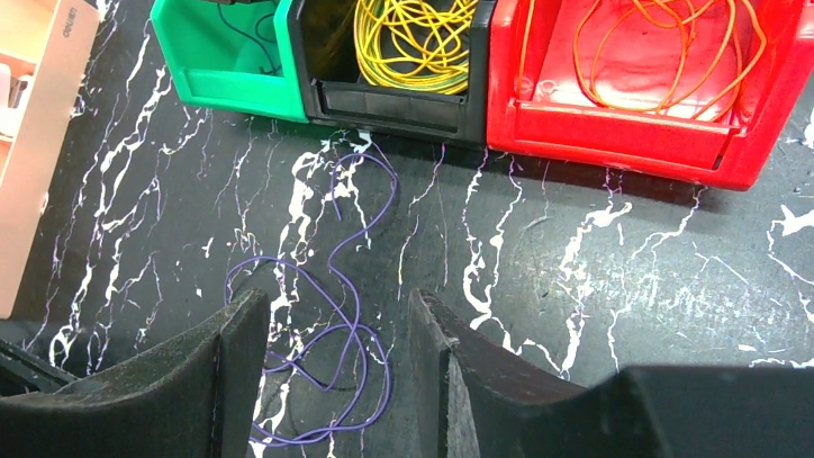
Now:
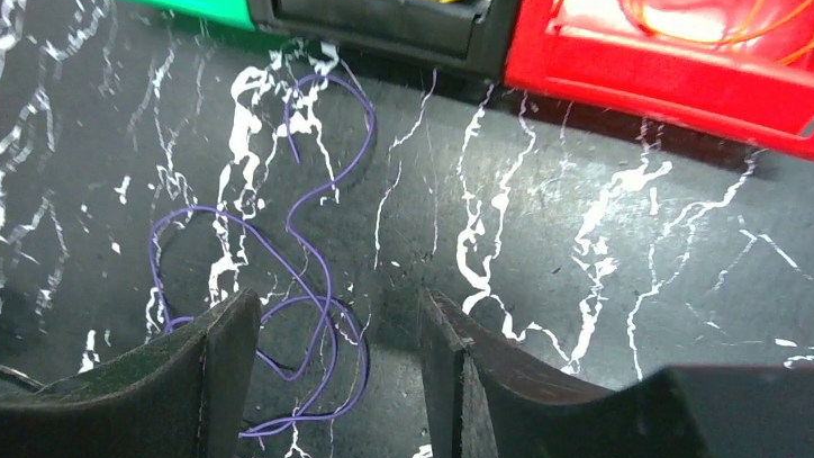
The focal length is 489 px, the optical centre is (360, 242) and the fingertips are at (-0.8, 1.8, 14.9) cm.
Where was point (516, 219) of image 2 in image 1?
[510, 254]
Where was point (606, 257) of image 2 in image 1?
[585, 281]
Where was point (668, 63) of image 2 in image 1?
[602, 123]
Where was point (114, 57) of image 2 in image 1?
[208, 151]
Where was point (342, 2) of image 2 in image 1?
[369, 99]
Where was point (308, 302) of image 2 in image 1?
[345, 329]
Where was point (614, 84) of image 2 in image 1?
[567, 142]
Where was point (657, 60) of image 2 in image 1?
[594, 121]
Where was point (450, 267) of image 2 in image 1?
[458, 295]
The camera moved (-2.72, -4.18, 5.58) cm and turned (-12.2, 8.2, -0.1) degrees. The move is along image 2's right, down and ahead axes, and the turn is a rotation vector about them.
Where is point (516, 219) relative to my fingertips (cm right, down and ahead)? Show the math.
Same point in image 1: (510, 254)
Lens distortion: small
Corrected for the turn = (510, 254) rotated by (12.2, -8.2, 0.1) degrees = (438, 150)
Shift in x = 438 - 516 = -78 px
Pixels from centre = 438 - 360 = 78 px
Depth = (focal length · move right - pixels from centre · move ahead) / shift = (489 · (-2.72) - 78 · 5.58) / (-78) = (-1330.08 - 435.24) / (-78) = -1765.32 / (-78) = 22.6 cm
Right of the camera = (x - centre x) · depth / focal length = (516 - 360) · 22.6 / 489 = 7.2 cm
Down from the camera = (y - centre y) · depth / focal length = (219 - 242) · 22.6 / 489 = -1.1 cm
Offset = (right, down, depth) - fingertips = (7.2, -1.1, 22.6) - (-0.8, 1.8, 14.9) = (8.0, -2.9, 7.7) cm
Between the fingers? no
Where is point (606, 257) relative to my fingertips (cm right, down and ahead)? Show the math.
Same point in image 1: (585, 281)
Lens distortion: small
Corrected for the turn = (585, 281) rotated by (12.2, -8.2, 0.1) degrees = (506, 177)
Shift in x = 506 - 606 = -100 px
Pixels from centre = 506 - 360 = 146 px
Depth = (focal length · move right - pixels from centre · move ahead) / shift = (489 · (-2.72) - 146 · 5.58) / (-100) = (-1330.08 - 814.68) / (-100) = -2144.76 / (-100) = 21.4 cm
Right of the camera = (x - centre x) · depth / focal length = (606 - 360) · 21.4 / 489 = 10.8 cm
Down from the camera = (y - centre y) · depth / focal length = (257 - 242) · 21.4 / 489 = 0.7 cm
Offset = (right, down, depth) - fingertips = (10.8, 0.7, 21.4) - (-0.8, 1.8, 14.9) = (11.6, -1.1, 6.5) cm
Between the fingers? no
